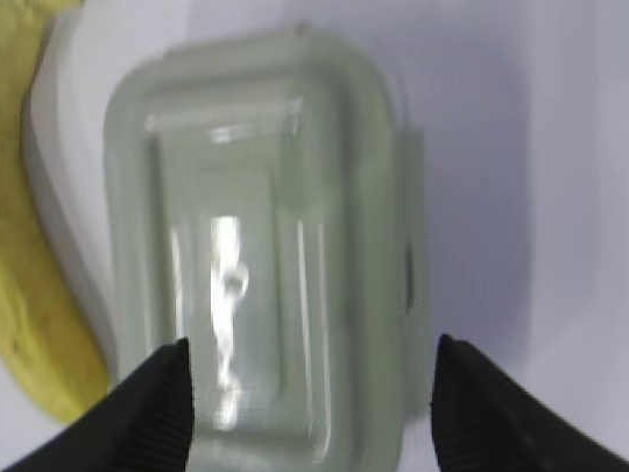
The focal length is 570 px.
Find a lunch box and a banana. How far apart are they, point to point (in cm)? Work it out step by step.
Lunch box: pixel (260, 268), depth ≈ 17.6 cm
Banana: pixel (9, 245), depth ≈ 25.6 cm
Gap across the image ≈ 11.9 cm
Depth gap = 25.6 − 17.6 = 8.0 cm
Straight-line distance = √(gap across the image² + depth gap²) = √(11.9² + 8.0²) = 14.3 cm
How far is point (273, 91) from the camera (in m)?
0.17
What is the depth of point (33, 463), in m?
0.08
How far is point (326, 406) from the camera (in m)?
0.17
